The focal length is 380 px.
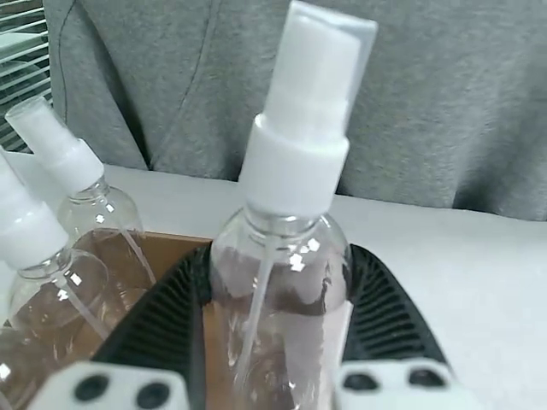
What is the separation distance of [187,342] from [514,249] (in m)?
0.32

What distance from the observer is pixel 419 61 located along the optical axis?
0.30 m

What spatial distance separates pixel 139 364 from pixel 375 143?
1.014 feet

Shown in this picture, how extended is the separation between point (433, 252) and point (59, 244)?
10.64 inches

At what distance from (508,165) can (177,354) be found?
0.36 m

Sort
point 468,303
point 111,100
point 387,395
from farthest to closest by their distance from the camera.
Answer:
point 111,100 > point 468,303 > point 387,395

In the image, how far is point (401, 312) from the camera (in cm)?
9.8

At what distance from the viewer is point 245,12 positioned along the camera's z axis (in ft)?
0.95

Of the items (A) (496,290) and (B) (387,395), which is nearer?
(B) (387,395)

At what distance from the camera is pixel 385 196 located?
37.9cm

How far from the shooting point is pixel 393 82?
0.32m

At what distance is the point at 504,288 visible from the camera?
0.29 meters

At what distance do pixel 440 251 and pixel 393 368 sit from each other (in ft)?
0.87

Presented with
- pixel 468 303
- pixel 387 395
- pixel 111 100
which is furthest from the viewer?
pixel 111 100

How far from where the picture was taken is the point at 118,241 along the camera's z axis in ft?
0.74

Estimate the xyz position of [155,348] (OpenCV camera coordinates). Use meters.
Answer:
(-0.029, 0.032, 0.088)

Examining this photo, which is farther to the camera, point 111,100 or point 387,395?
point 111,100

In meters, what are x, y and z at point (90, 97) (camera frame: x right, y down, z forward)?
(-0.187, -0.106, 0.380)

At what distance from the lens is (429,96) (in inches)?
12.45

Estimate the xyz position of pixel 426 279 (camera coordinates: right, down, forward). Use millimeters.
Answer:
(111, 57, 294)

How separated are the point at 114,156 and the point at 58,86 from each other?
83 mm

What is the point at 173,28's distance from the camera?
1.053ft
